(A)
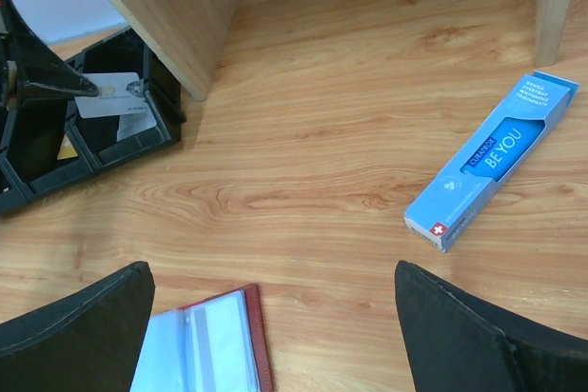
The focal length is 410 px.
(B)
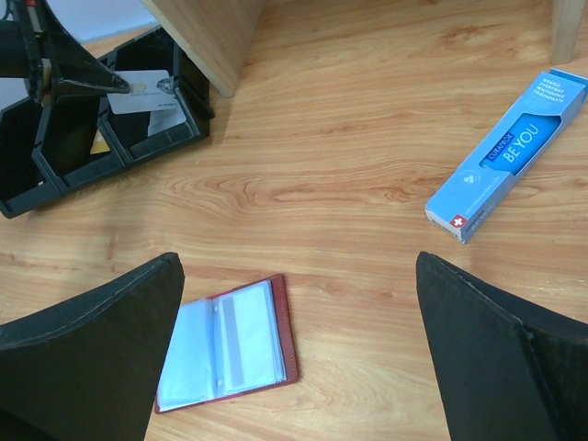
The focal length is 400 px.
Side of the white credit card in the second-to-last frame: left.
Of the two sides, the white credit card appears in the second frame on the left.
